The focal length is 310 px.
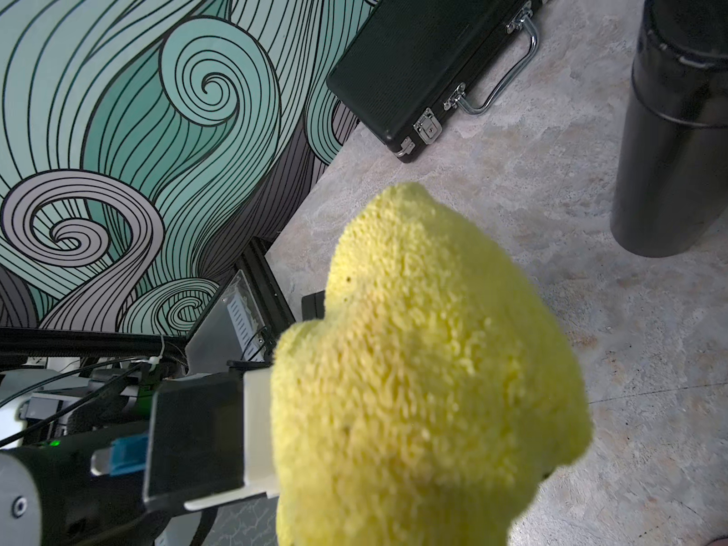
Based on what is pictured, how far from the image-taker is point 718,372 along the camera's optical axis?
0.23 m

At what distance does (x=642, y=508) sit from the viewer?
0.782 ft

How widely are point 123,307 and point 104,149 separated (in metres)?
0.29

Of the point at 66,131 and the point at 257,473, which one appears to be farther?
the point at 66,131

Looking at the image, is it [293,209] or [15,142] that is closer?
[15,142]

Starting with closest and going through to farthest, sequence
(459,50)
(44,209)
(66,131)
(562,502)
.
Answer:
(562,502) → (459,50) → (66,131) → (44,209)

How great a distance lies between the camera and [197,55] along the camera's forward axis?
41.4cm

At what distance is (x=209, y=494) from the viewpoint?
83 millimetres

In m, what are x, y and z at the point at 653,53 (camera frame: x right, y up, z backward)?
(0.111, 0.079, -0.113)

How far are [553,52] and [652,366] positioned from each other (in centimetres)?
33.3

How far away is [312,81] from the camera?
1.649 ft

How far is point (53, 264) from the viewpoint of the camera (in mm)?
488

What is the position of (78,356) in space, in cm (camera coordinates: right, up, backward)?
(-52.0, -14.2, -58.0)

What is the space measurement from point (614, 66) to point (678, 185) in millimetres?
240

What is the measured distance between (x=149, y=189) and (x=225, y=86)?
19.2cm

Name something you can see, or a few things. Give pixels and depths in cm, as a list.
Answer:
- black thermos [696,142]: 12.8 cm
- fluffy yellow cloth [422,377]: 5.2 cm
- black case [426,71]: 37.6 cm

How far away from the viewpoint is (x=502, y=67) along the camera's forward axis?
0.39 m

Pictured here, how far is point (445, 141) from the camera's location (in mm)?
414
